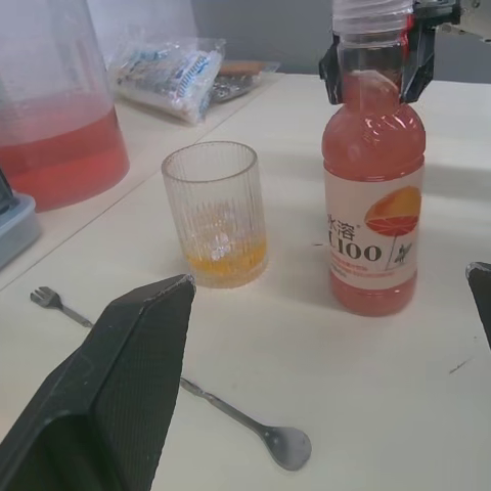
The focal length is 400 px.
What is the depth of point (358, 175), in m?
0.23
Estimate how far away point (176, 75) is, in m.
0.58
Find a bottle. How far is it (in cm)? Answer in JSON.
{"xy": [374, 138], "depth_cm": 21.5}
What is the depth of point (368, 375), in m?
0.24
